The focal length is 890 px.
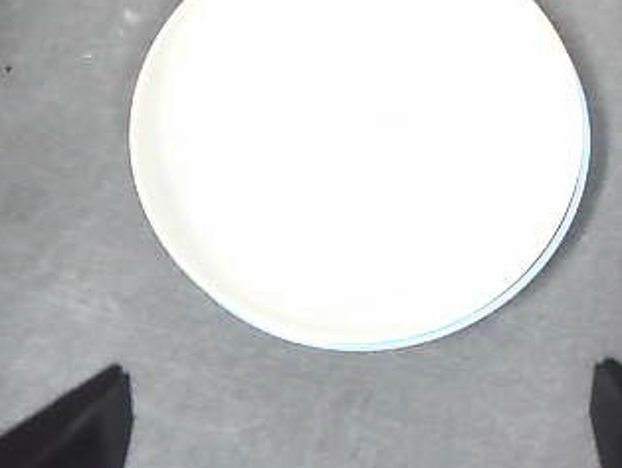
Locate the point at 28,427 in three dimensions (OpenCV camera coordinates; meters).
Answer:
(-0.032, 0.022, 0.105)

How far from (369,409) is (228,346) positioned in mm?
69

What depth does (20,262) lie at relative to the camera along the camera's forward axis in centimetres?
43.2

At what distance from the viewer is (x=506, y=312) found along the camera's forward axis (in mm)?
386

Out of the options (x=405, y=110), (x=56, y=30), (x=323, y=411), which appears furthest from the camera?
(x=56, y=30)

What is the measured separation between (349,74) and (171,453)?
0.193 meters

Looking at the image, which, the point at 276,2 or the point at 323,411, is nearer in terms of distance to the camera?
the point at 323,411

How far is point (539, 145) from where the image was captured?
401mm

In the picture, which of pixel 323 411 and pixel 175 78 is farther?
pixel 175 78

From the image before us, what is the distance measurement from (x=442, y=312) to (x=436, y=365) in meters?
0.024

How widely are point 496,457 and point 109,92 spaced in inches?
10.12

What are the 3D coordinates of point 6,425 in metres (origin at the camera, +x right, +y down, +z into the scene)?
(-0.132, 0.083, 0.405)

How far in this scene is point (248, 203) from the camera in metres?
0.419

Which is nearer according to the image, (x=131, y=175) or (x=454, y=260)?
(x=454, y=260)

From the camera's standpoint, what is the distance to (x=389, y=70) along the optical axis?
433mm

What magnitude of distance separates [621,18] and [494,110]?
0.082 meters

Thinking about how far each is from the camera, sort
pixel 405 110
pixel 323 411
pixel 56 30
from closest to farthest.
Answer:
pixel 323 411
pixel 405 110
pixel 56 30

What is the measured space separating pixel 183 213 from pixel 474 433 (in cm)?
16.1

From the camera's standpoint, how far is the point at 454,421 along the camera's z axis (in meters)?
0.375

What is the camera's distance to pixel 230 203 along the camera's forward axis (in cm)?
41.8

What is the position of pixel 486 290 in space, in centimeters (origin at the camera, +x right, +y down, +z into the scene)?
(7.4, 2.4, 37.7)

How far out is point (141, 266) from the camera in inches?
16.61

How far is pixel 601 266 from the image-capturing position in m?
0.386
